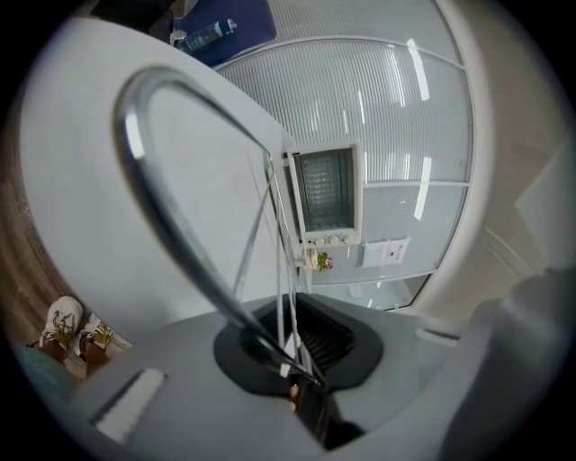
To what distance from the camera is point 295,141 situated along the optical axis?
2.639 ft

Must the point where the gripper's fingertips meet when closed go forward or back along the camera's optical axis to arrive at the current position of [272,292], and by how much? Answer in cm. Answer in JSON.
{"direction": "forward", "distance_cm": 13.8}

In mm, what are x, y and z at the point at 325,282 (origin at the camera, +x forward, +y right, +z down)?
(1454, 401, 614)

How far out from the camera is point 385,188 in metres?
0.863

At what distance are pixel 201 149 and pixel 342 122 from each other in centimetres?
93.7

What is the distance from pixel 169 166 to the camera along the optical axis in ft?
0.262

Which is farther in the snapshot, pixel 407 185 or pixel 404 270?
pixel 404 270

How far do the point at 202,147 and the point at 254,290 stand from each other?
0.637ft

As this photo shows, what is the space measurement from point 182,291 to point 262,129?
1.093 ft

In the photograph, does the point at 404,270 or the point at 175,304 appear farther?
the point at 404,270

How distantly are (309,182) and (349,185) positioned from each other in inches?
8.14

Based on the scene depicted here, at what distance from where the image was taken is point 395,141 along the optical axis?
68.6 cm

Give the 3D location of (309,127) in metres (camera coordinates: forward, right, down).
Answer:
(0.749, 0.123, -0.652)

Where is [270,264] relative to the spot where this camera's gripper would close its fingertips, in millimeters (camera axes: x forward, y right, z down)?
(149, -47, 17)

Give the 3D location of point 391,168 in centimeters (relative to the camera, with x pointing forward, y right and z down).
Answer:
(78.3, 71.6, -42.4)

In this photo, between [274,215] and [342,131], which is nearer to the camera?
[274,215]

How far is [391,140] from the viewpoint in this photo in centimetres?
69.1

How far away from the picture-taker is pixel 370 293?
63.28 inches

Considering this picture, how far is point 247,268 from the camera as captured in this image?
0.592ft

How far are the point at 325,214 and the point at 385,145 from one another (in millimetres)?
668

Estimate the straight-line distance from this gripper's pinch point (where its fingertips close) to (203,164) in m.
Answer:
0.153

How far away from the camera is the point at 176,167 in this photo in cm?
8.6

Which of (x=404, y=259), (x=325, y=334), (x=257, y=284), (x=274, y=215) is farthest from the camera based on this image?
(x=404, y=259)

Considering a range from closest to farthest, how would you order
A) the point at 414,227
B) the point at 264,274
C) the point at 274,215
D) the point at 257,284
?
the point at 257,284, the point at 264,274, the point at 274,215, the point at 414,227

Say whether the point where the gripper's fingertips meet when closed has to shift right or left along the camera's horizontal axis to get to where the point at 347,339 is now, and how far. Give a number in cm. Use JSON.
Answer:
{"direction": "right", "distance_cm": 2.2}

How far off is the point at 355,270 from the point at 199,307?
1.476 meters

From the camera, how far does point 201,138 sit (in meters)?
0.110
